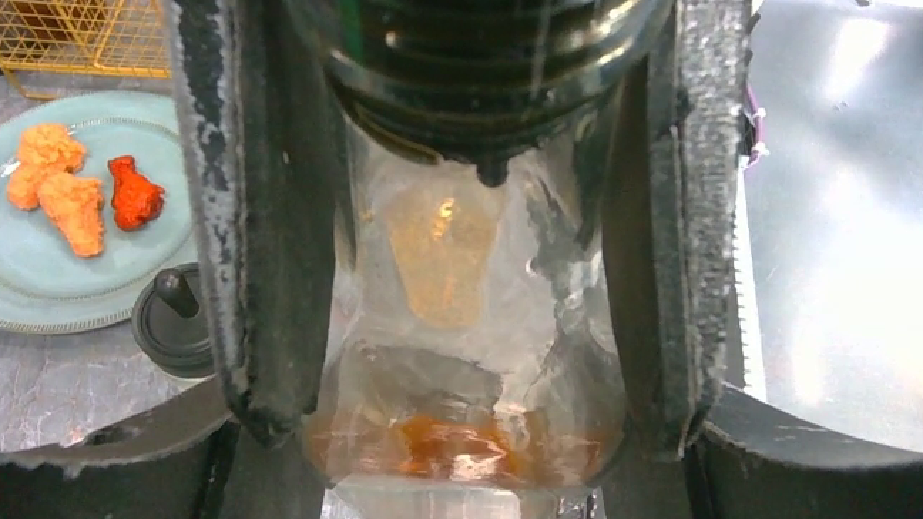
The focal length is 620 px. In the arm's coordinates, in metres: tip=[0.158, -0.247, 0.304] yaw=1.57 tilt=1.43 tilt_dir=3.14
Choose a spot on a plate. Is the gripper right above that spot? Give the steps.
Plate: at (7, 270)
Going straight down, the gripper lands at: (447, 502)
Error right in the picture ≈ -0.320 m
Error up in the picture ≈ 0.147 m
Picture right, in the arm's axes = (cos(yaw), sin(yaw)) = (cos(1.57), sin(1.57)) = (0.001, 1.000)
Picture up, in the arm's axes = (-sin(yaw), cos(yaw)) = (-1.000, 0.001)
Move = error right * picture right + error up * picture up = -0.320 * (0.001, 1.000) + 0.147 * (-1.000, 0.001) = (-0.147, -0.320) m
Target = tip + move = (0.158, -0.247) + (-0.147, -0.320) = (0.011, -0.567) m
Length of the move = sqrt((-0.147)^2 + (-0.320)^2) = 0.352 m
Lined up (within 0.02 m)? 0.352 >= 0.02, so no
